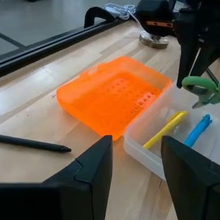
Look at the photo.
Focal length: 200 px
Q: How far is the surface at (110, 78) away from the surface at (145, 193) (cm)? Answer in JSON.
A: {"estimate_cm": 24.7}
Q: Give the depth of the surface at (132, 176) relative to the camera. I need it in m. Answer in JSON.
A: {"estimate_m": 0.272}
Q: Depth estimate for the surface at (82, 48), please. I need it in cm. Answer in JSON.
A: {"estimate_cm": 52.4}
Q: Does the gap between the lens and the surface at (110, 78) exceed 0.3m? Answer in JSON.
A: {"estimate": true}
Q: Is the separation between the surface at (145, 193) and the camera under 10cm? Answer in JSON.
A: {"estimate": false}
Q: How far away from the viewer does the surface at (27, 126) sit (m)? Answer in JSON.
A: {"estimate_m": 0.309}
